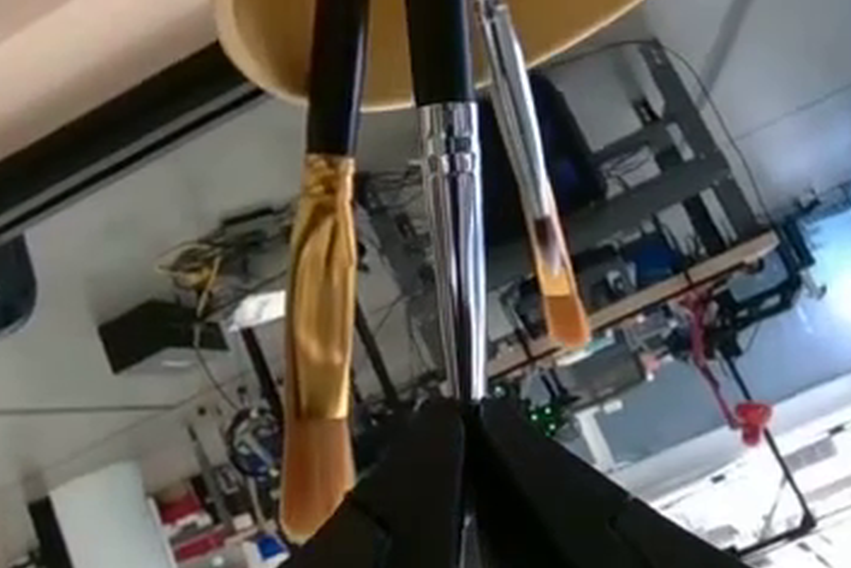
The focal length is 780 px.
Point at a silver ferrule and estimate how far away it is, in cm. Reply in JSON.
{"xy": [450, 133], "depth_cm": 9.9}
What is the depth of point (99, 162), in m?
0.283
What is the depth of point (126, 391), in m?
4.137
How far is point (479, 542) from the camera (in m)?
0.093
